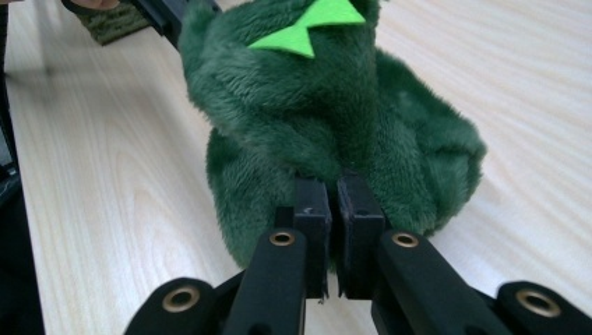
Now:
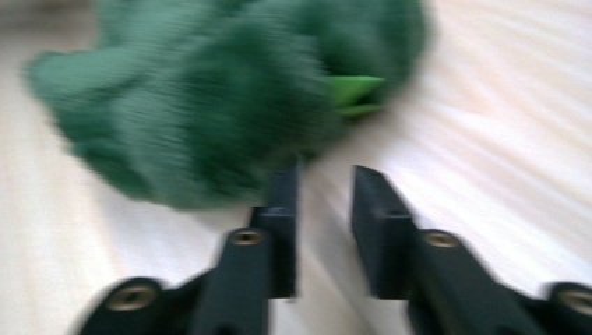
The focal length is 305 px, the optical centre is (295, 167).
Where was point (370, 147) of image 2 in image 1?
hidden
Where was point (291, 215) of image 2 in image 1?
on the gripper
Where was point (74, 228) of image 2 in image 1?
[152, 270]
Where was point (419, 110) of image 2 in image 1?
hidden
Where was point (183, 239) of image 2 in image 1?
hidden
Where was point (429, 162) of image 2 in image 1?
[459, 245]
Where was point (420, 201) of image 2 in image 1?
hidden
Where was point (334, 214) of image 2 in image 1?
hidden
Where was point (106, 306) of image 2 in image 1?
on the gripper
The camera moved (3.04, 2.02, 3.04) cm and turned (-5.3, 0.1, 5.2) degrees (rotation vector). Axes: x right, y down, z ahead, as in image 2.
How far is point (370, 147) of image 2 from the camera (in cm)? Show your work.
Same point in image 1: hidden, so can't triangulate
Depth by eye ≈ 13.9 cm
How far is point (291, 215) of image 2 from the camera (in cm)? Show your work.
Same point in image 1: it moves with the camera, so can't triangulate
Depth by eye ≈ 7.2 cm
